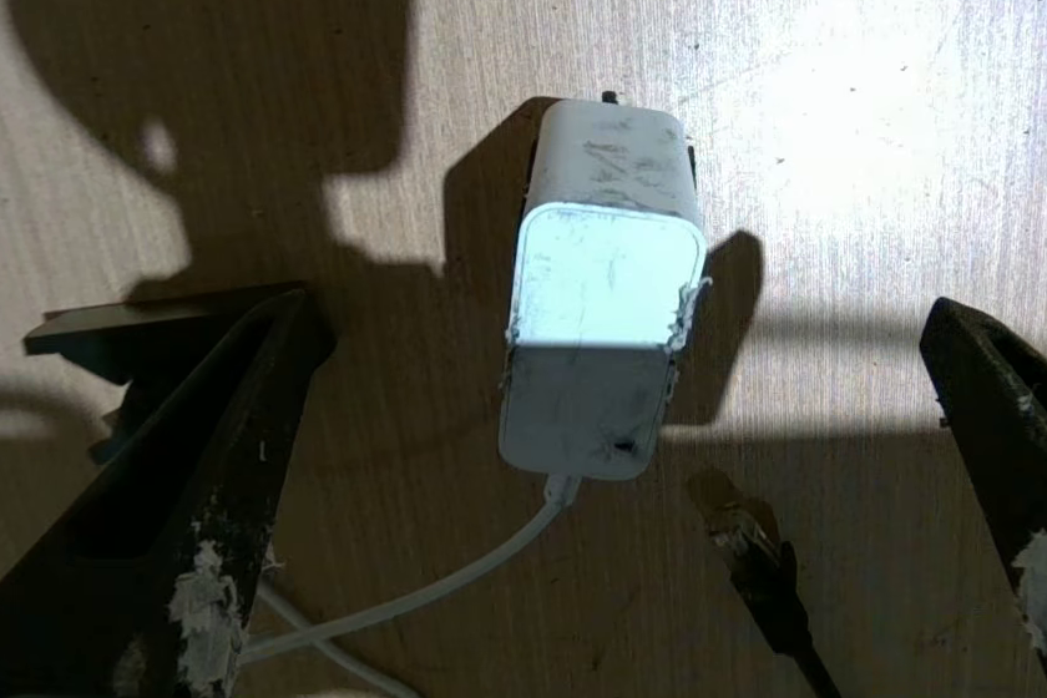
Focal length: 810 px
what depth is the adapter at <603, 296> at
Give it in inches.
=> Around 5.2 inches.
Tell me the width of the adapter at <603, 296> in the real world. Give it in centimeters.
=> 3.0 centimeters, roughly.
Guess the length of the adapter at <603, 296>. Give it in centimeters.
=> It's about 7.4 centimeters long.
